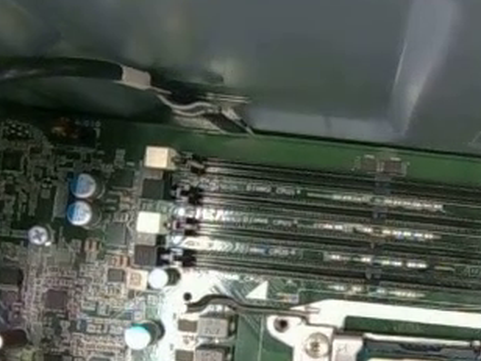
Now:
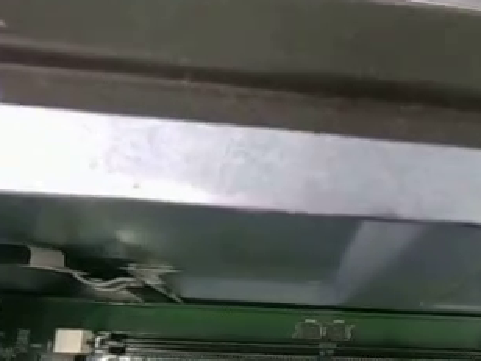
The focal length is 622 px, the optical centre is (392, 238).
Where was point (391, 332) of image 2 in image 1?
[443, 171]
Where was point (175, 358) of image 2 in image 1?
[248, 181]
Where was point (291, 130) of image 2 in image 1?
out of view
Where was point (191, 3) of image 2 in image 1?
out of view
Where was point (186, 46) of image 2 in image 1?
out of view
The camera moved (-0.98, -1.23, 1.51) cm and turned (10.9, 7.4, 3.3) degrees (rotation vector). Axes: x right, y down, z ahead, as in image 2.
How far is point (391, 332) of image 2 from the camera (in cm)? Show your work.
Match in image 1: (443, 171)
Lens distortion: small
With the camera's turn undone = (443, 171) rotated by (-10.9, -7.4, -3.3) degrees = (362, 289)
Parallax in y = 289 − 332 = -43 px
Pixels from centre = 289 − 238 = 51 px
Depth = (focal length × move down − pixels from centre × move ahead) ÷ parallax = (622 × (-1.23) − 51 × 1.51) ÷ (-43) = (-765.06 − 77.01) ÷ (-43) = -842.07 ÷ (-43) = 19.6 cm
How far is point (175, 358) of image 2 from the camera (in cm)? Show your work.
Match in image 1: (248, 181)
Lens distortion: small
With the camera's turn undone = (248, 181) rotated by (-10.9, -7.4, -3.3) degrees = (160, 311)
Parallax in y = 311 − 358 = -47 px
Pixels from centre = 311 − 238 = 73 px
Depth = (focal length × move down − pixels from centre × move ahead) ÷ parallax = (622 × (-1.23) − 73 × 1.51) ÷ (-47) = (-765.06 − 110.23) ÷ (-47) = -875.29 ÷ (-47) = 18.6 cm
